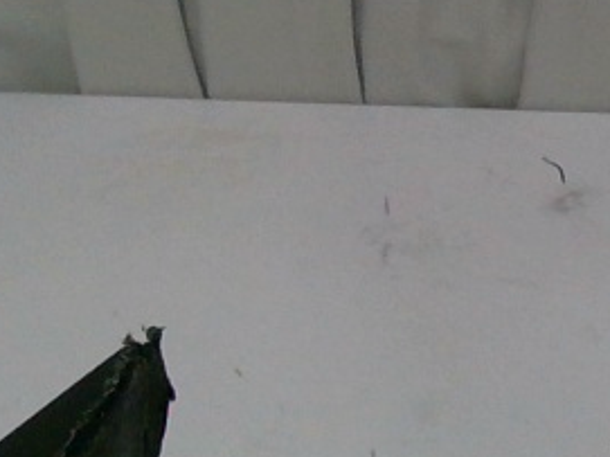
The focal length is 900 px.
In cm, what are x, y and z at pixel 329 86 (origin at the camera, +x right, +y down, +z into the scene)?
(2.0, -10.9, 68.9)

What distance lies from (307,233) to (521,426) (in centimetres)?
19.5

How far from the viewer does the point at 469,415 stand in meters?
0.434

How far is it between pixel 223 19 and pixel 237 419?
0.326 meters

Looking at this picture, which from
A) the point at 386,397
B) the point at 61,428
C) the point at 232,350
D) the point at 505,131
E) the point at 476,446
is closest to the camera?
the point at 61,428

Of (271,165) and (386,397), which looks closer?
(386,397)

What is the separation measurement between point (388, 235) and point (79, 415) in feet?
1.563

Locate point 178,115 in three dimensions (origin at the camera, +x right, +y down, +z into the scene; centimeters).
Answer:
(-9.3, -8.6, 69.4)

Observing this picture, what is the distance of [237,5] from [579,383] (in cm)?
36.5

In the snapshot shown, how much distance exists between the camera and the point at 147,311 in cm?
51.4

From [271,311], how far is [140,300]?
74 millimetres

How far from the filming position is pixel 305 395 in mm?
453

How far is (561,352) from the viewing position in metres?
0.467

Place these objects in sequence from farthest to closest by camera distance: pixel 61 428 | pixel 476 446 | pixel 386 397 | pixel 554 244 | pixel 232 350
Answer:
pixel 554 244
pixel 232 350
pixel 386 397
pixel 476 446
pixel 61 428

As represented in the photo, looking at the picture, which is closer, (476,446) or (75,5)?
(476,446)

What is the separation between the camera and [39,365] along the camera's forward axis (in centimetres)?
48.5

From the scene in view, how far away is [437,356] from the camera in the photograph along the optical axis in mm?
470

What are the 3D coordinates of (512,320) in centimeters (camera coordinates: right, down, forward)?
(11.4, 5.1, 48.9)

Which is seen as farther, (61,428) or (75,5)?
(75,5)

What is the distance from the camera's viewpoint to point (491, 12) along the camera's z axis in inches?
24.67

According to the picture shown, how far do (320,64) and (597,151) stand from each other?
0.708 feet

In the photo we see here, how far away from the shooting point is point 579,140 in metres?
0.641

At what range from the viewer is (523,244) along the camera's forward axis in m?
0.544
